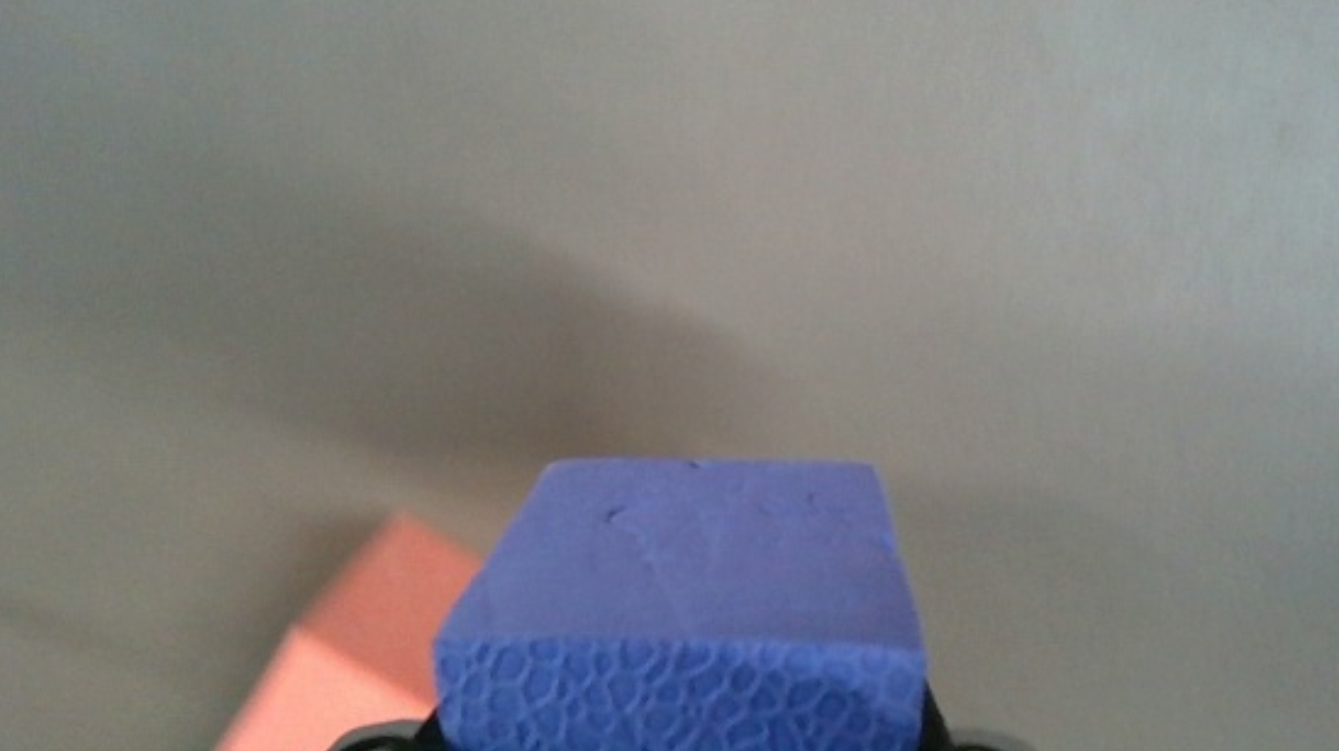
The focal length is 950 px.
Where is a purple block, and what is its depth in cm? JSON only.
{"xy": [681, 664], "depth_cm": 11.2}
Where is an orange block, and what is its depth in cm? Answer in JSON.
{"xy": [349, 666], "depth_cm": 23.7}
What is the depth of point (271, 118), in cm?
25.3
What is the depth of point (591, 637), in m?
0.113
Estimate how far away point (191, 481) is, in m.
0.288
